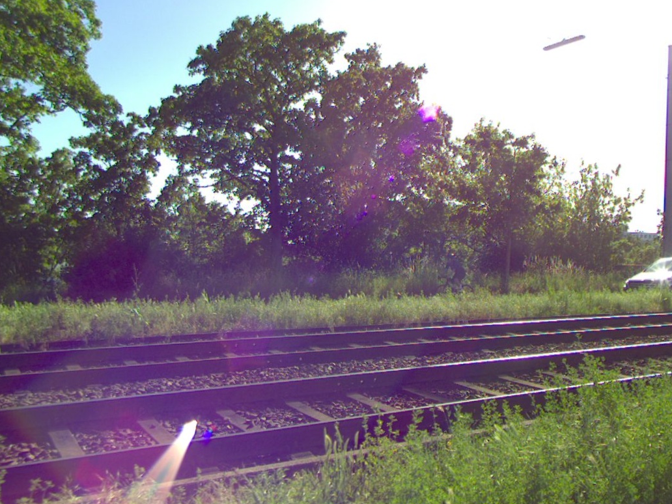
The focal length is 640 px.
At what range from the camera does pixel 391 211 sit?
27.6m

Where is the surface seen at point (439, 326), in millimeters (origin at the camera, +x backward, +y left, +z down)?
(-11074, -1779, 1230)

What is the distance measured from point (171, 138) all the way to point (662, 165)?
72.9 feet

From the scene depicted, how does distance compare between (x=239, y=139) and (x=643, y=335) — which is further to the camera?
(x=239, y=139)

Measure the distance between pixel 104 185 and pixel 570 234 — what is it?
964 inches

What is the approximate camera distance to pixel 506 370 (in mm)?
7530

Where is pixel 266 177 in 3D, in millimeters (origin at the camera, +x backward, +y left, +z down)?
(-25711, 2796, -2882)

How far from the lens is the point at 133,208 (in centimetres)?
2454

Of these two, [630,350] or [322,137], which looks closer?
[630,350]

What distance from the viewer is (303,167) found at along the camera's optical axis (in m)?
27.9

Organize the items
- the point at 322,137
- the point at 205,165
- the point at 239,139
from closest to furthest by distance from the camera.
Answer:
the point at 322,137 → the point at 205,165 → the point at 239,139

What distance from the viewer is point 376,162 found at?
26.3 meters

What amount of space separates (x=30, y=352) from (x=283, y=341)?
135 inches

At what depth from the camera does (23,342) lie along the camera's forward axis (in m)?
8.39

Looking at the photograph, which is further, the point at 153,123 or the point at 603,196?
the point at 603,196

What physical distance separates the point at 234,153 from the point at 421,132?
788 centimetres

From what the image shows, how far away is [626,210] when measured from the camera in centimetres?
3884

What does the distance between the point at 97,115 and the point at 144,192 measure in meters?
6.22

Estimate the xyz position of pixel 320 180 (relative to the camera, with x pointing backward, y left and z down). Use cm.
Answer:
(-2855, 72, -308)

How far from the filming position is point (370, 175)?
27.3m

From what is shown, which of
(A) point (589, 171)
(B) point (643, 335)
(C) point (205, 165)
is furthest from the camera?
(A) point (589, 171)

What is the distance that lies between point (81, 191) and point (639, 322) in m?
20.3

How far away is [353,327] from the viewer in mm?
10872
